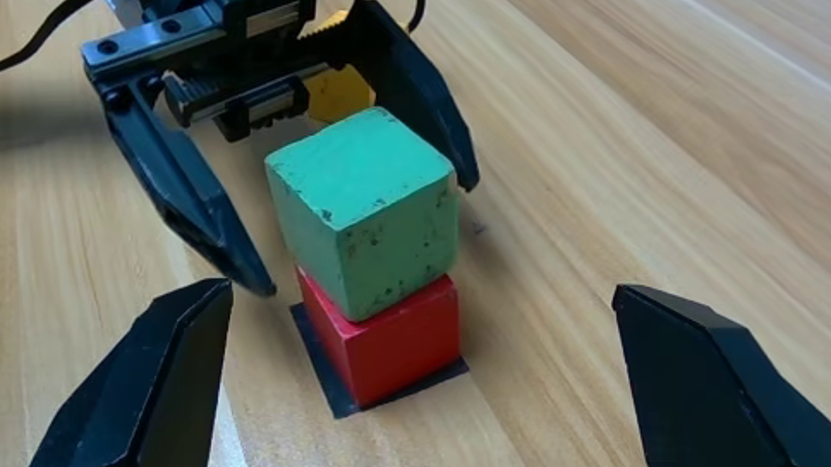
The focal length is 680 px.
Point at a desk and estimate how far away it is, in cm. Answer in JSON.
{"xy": [720, 48], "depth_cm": 34.3}
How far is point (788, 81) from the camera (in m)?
0.320
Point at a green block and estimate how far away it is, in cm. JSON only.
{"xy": [359, 208], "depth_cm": 17.9}
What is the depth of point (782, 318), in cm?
23.3
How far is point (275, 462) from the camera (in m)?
0.217
